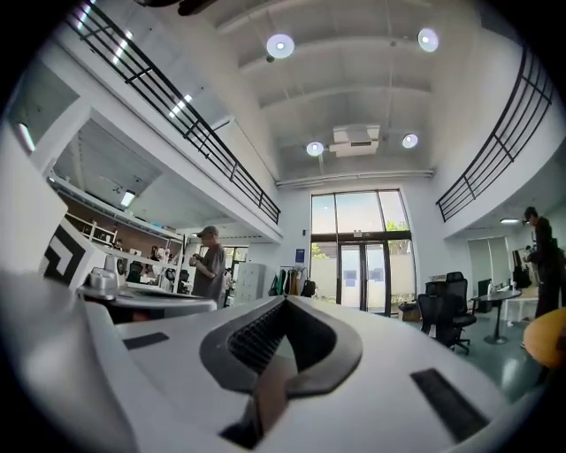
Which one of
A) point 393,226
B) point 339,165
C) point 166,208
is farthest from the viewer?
point 339,165

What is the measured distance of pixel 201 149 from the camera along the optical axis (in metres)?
1.969

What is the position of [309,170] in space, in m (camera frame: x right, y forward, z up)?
(0.979, 5.277, 2.509)

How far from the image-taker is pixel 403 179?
4.026 m

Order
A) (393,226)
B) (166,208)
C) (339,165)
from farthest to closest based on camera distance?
(339,165) > (393,226) > (166,208)

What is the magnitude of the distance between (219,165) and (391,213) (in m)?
5.539

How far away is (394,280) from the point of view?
340.8cm

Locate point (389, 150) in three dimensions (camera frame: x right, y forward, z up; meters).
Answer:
(4.116, 4.042, 3.148)

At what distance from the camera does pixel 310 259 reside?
448.4cm

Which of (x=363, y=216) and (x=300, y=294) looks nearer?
(x=300, y=294)

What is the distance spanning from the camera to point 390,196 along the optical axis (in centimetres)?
426.5

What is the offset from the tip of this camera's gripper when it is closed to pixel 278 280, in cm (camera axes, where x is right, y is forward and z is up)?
(-23.1, 392.0, -151.1)

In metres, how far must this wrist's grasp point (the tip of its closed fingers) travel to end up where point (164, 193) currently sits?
3.547

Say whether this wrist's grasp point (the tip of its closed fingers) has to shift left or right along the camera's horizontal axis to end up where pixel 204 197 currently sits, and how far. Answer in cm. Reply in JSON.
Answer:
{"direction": "left", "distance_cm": 141.0}

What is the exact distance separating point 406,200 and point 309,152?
3869mm

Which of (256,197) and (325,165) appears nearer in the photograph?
(256,197)

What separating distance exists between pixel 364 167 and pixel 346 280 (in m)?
4.174

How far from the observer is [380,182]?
14.149 feet

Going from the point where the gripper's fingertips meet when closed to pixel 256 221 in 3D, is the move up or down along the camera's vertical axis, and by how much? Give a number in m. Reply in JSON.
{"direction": "up", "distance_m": 0.270}

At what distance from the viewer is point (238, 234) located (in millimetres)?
5128

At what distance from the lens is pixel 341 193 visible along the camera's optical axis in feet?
16.397

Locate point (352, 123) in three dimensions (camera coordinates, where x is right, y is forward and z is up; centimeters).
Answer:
(226.9, 355.1, 363.5)

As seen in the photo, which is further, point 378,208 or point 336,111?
point 378,208

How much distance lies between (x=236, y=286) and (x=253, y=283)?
705mm

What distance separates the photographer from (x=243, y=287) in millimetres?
4206

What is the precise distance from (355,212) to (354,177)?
4.285ft

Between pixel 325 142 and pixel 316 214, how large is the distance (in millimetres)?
2806
